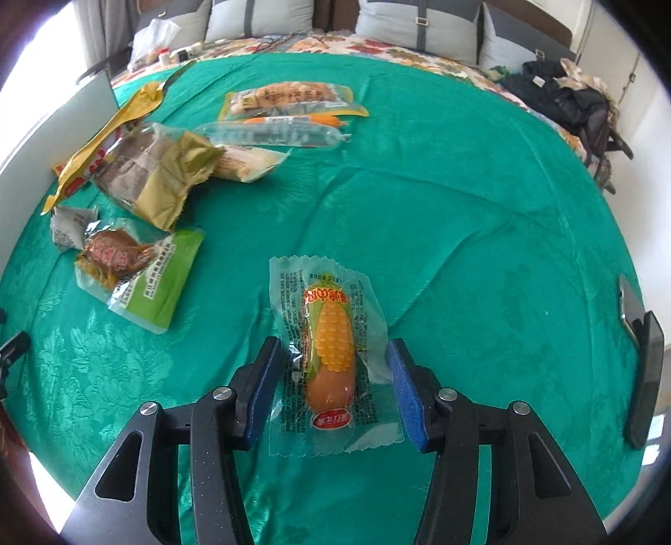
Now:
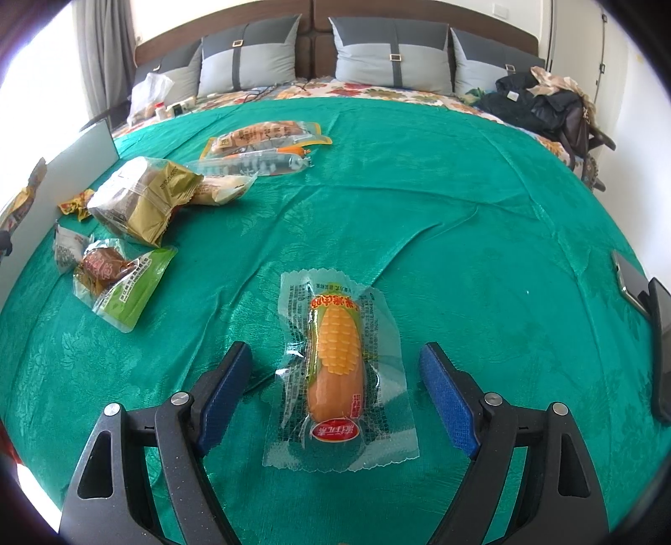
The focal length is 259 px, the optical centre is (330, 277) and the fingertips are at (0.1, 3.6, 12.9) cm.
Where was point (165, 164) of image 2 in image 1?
[181, 134]
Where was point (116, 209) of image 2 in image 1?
[122, 186]
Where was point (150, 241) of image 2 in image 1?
[162, 228]
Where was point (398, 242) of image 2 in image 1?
[443, 249]
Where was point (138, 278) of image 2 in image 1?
[163, 269]
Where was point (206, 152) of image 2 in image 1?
[226, 112]
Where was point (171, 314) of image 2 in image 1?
[205, 315]
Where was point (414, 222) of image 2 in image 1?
[458, 227]
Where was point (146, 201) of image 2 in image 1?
[157, 179]
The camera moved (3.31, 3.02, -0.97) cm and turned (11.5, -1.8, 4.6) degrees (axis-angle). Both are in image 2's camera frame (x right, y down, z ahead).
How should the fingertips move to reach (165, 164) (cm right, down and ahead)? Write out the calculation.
Match in image 1: (181, 134)
Lens distortion: large, but it has little effect on this depth
With the camera's turn undone = (181, 134) rotated by (-11.5, 1.8, -4.6) degrees = (195, 208)
Parallax in y = 208 − 164 = 44 px
Pixels from centre = 208 − 277 = -69 px
Depth = (focal length × move down − pixels from centre × move ahead) / parallax = (259 × 3.02 − (-69) × (-0.97)) / 44 = (782.18 − 66.93) / 44 = 715.25 / 44 = 16.3 cm
Right of the camera ≈ -13.3 cm
Down from the camera ≈ -9.2 cm
Offset = (right, down, depth) − fingertips = (-13.3, -9.2, 16.3) − (0.1, 3.6, 12.9) = (-13.4, -12.8, 3.4) cm
If I closed now, would that point be between the fingertips? no
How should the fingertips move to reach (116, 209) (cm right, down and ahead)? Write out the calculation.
Match in image 1: (122, 186)
Lens distortion: large, but it has little effect on this depth
With the camera's turn undone = (122, 186) rotated by (-11.5, 1.8, -4.6) degrees = (139, 258)
Parallax in y = 258 − 209 = 49 px
Pixels from centre = 258 − 277 = -19 px
Depth = (focal length × move down − pixels from centre × move ahead) / parallax = (259 × 3.02 − (-19) × (-0.97)) / 49 = (782.18 − 18.43) / 49 = 763.75 / 49 = 15.6 cm
Right of the camera ≈ -17.9 cm
Down from the camera ≈ -5.7 cm
Offset = (right, down, depth) − fingertips = (-17.9, -5.7, 15.6) − (0.1, 3.6, 12.9) = (-18.0, -9.3, 2.7) cm
If I closed now, would that point be between the fingertips? no
